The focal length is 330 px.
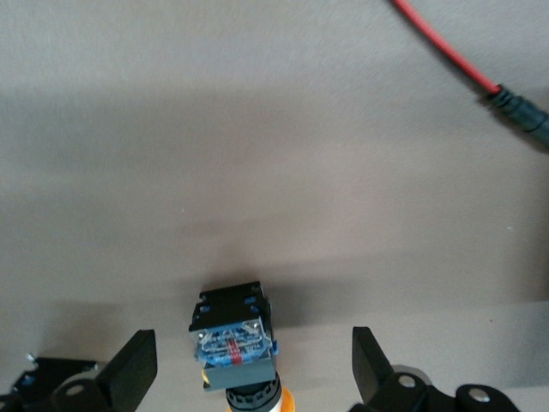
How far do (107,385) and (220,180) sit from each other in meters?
0.087

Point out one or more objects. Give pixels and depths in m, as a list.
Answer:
- table (257, 129): 0.141 m
- yellow-capped button (233, 340): 0.152 m

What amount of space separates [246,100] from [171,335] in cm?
13.2

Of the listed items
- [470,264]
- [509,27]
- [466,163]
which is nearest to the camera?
[509,27]

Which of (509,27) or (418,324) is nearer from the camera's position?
(509,27)

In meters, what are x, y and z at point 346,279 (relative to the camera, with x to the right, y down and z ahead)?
(0.036, 0.036, 0.174)

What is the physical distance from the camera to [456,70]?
0.135 metres

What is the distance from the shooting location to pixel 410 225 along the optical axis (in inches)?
6.40

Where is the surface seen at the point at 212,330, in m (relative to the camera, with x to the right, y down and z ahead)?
(-0.029, 0.054, 0.149)

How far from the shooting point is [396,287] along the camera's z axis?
0.177 metres

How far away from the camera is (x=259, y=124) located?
140 mm

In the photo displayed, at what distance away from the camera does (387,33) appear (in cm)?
12.8

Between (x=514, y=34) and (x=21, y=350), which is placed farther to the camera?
(x=21, y=350)

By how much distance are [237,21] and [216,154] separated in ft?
0.172

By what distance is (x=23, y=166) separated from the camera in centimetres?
14.1

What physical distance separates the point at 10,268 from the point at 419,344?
0.223m

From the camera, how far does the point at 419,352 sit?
19.8cm

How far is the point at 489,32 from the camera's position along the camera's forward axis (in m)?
0.130
